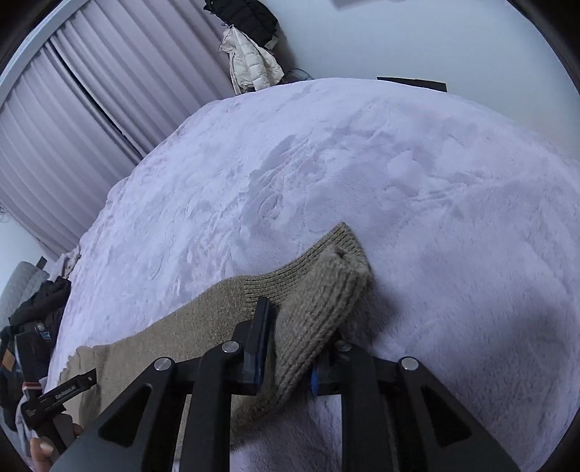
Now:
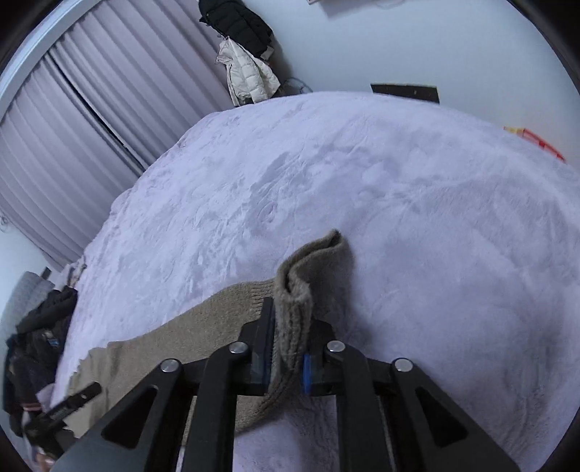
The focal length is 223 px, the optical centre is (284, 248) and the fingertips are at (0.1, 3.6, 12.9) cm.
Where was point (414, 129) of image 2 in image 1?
[446, 116]
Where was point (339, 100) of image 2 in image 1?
[351, 84]
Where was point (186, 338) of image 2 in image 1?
[170, 342]
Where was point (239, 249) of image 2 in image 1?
[236, 250]
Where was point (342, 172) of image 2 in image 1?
[362, 160]
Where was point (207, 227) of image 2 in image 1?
[199, 219]
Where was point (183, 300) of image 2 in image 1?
[170, 303]
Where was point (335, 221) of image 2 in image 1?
[357, 225]
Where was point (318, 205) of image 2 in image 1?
[335, 202]
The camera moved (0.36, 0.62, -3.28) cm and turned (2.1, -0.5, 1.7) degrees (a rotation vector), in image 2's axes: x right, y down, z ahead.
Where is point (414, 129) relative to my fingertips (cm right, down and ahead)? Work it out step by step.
Same point in image 1: (446, 116)
Lens distortion: too large to triangulate
Estimated depth ≈ 13.9 cm
Right of the camera ≈ 10.6 cm
Down from the camera ≈ -9.6 cm
Offset = (right, down, depth) − fingertips = (10.6, -9.6, 13.9) − (0.1, 3.6, 12.9) = (10.5, -13.2, 1.0) cm
Between the fingers? no
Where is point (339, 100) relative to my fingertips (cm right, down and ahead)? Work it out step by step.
Same point in image 1: (351, 84)
Lens distortion: too large to triangulate
Estimated depth ≈ 23.4 cm
Right of the camera ≈ 7.0 cm
Down from the camera ≈ -18.8 cm
Offset = (right, down, depth) − fingertips = (7.0, -18.8, 23.4) − (0.1, 3.6, 12.9) = (6.9, -22.4, 10.5) cm
Between the fingers? no
